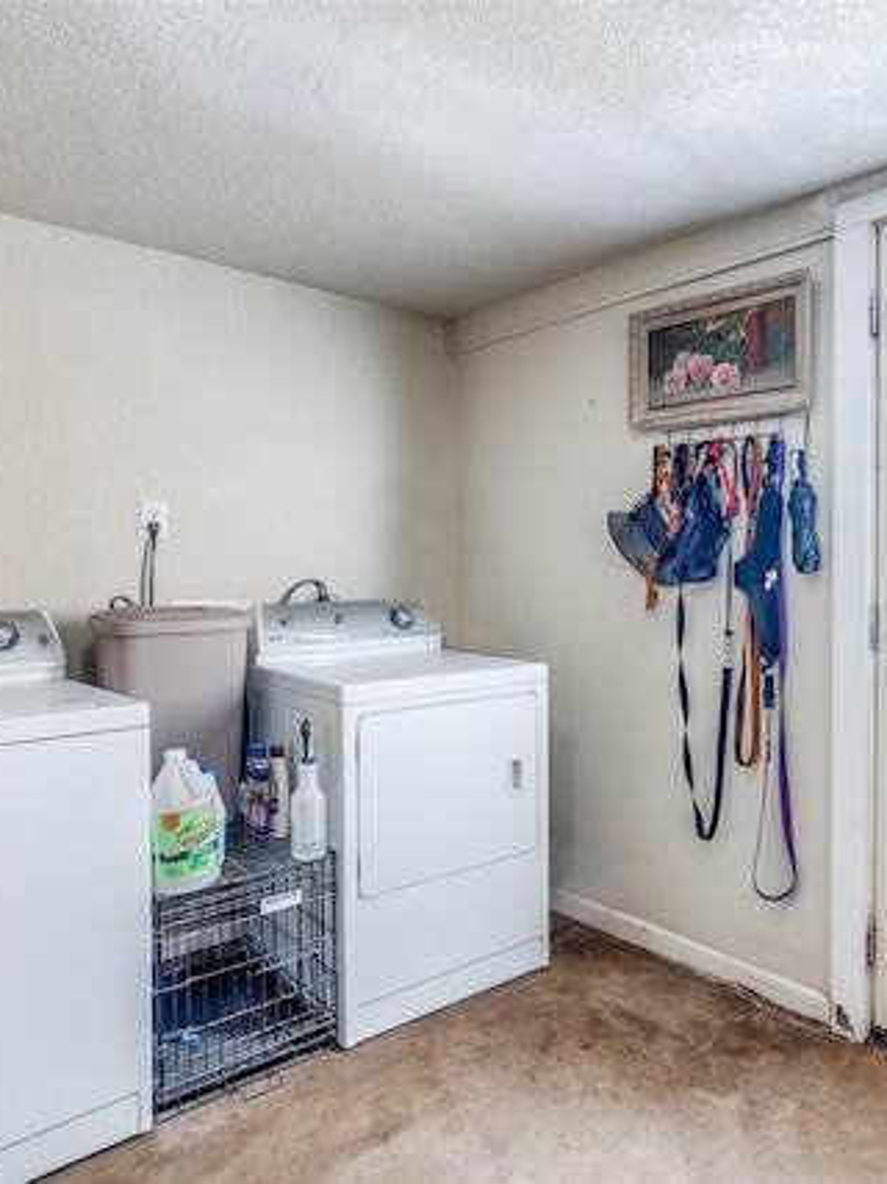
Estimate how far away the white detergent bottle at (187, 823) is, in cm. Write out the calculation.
Opposite edges: (184, 748), (184, 895)
Actual size ≈ 32.6 cm
Size in pixels = 895 - 748 = 147 px
Focal length ≈ 840 px
Distance = focal length × actual size / size in pixels = 840 × 32.6 / 147 = 186.3 cm
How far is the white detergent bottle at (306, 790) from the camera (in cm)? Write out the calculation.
Opposite edges: (308, 717), (307, 863)
Actual size ≈ 35.9 cm
Size in pixels = √((308 - 307)² + (863 - 717)²) = 146 px
Distance = focal length × actual size / size in pixels = 840 × 35.9 / 146 = 206.5 cm
